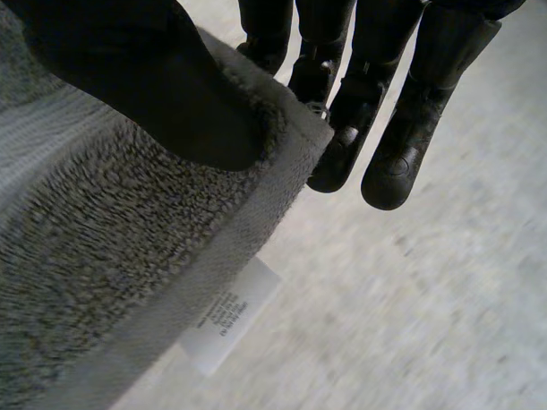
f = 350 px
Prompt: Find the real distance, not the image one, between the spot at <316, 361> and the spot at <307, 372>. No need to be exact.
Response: around 21 mm

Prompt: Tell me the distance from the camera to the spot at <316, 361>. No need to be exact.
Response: around 508 mm

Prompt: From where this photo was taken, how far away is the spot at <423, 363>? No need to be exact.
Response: around 537 mm

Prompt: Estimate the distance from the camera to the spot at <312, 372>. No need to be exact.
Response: around 501 mm

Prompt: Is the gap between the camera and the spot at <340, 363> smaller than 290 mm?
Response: nope

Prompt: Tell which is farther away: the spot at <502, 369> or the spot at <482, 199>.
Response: the spot at <482, 199>

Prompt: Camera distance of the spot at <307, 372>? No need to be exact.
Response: around 499 mm

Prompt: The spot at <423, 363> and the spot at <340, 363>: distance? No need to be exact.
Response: around 133 mm

